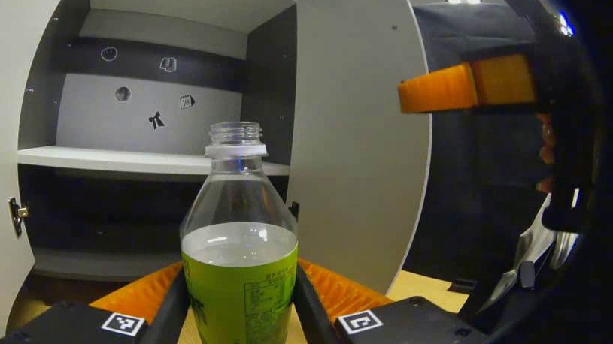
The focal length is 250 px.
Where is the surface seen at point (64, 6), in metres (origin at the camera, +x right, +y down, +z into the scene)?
(-0.402, -0.341, 0.151)

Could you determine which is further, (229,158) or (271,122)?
(271,122)

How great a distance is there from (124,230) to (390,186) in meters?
0.537

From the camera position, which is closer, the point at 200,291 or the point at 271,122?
the point at 200,291

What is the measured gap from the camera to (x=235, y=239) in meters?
0.099

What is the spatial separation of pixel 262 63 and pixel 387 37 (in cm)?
37.5

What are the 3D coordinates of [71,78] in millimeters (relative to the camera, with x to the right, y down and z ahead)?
(-542, -250, 322)

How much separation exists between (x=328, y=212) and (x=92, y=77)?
2.066 feet

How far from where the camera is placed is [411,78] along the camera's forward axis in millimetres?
280

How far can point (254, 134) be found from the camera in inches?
4.41

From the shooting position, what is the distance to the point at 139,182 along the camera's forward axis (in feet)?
1.588

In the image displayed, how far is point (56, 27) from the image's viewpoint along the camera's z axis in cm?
16.2

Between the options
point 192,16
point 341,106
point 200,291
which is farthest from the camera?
point 192,16

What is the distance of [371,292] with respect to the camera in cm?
10.5

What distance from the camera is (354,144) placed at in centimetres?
35.5

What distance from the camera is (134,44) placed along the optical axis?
414 millimetres

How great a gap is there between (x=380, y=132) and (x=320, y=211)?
17.6 centimetres

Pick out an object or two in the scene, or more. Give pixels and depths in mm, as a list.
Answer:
- cabinet (150, 161): 303 mm
- bottle (240, 251): 98 mm
